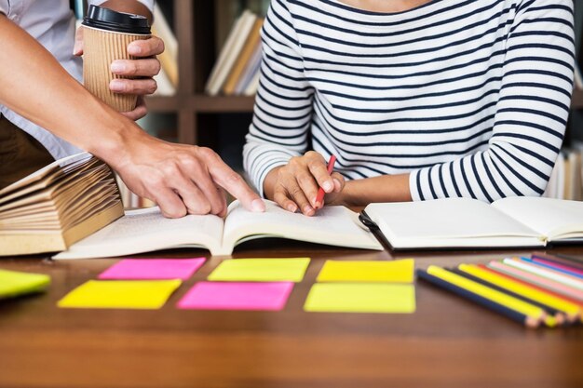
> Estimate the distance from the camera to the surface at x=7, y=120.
1.168 m.
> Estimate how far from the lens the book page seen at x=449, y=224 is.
0.929 m.
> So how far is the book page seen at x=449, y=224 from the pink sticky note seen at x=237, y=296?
0.264 m.
